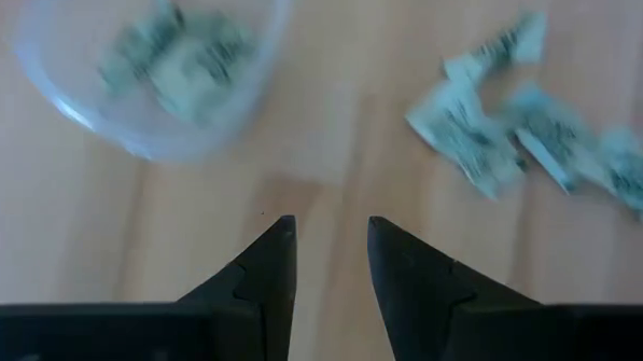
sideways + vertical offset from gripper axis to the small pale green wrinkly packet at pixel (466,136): right by 2.6 inches / up by 0.6 inches
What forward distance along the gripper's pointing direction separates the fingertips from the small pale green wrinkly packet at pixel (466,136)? 2.4 inches
